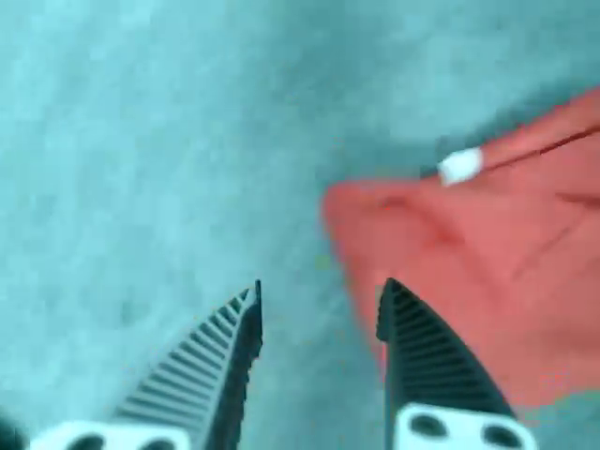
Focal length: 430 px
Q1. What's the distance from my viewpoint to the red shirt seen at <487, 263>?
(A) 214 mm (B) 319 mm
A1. (A)

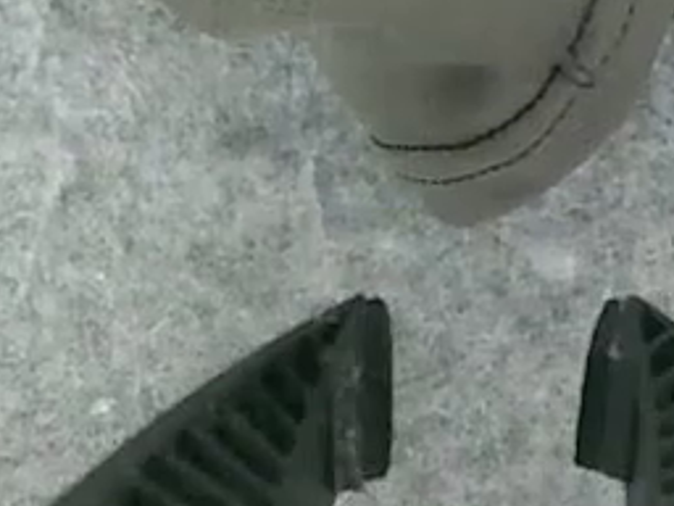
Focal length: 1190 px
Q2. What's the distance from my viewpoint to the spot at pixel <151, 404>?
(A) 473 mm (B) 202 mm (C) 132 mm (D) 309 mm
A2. (B)

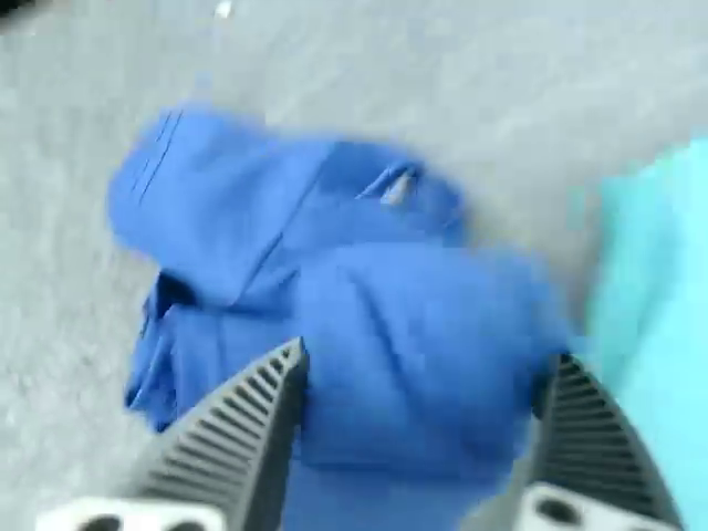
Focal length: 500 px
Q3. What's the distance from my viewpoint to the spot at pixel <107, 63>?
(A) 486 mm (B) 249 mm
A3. (B)

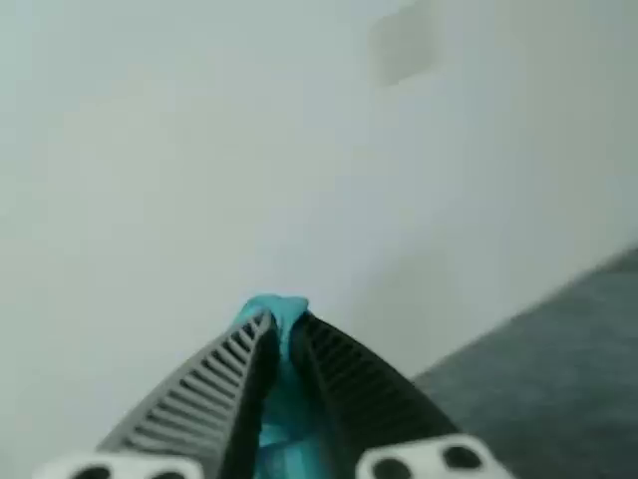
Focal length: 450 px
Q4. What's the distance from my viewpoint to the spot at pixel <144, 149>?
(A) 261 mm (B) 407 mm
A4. (B)

